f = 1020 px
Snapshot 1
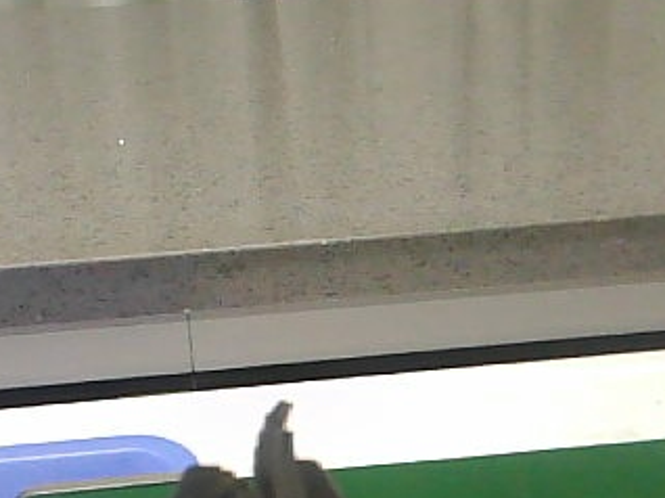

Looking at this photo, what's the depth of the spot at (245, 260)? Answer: 58.1 cm
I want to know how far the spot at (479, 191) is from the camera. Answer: 64.1 cm
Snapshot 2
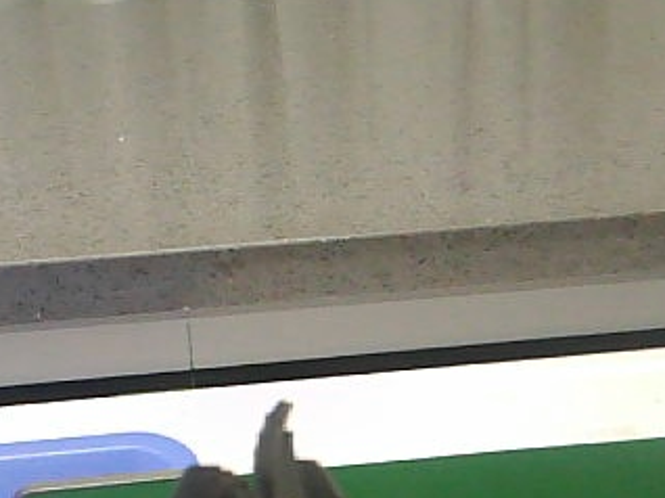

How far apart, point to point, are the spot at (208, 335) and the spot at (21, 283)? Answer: 11.3 cm
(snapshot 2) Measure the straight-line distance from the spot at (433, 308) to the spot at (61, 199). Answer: 24.4 cm
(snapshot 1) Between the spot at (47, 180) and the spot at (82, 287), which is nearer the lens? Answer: the spot at (82, 287)
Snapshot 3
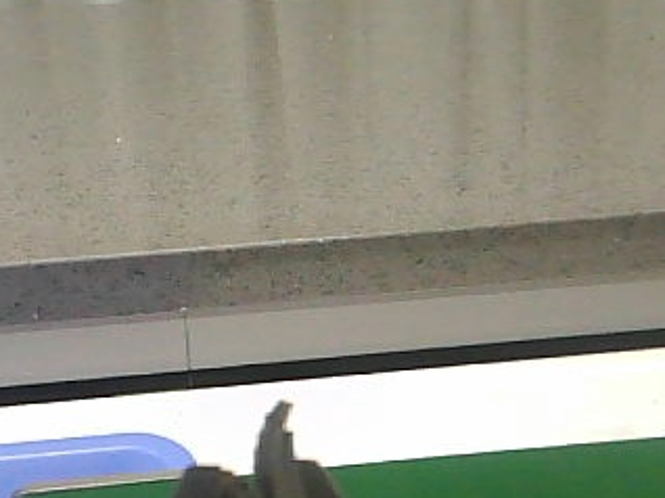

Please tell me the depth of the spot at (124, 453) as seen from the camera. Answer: 50.6 cm
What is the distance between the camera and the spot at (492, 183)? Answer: 65.0 cm
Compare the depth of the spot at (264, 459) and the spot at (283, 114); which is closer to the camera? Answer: the spot at (264, 459)
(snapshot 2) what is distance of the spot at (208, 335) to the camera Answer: 60.6 cm
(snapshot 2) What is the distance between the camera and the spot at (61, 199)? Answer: 64.5 cm
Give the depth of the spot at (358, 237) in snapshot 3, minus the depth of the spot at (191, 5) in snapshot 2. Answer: -54.4 cm
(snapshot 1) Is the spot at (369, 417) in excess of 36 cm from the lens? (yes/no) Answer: yes
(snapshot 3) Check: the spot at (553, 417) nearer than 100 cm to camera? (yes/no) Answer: yes
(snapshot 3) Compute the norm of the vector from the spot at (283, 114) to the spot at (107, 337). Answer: 26.5 cm
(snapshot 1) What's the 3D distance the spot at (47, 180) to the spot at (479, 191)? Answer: 28.3 cm
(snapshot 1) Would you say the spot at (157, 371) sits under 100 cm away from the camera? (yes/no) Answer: yes
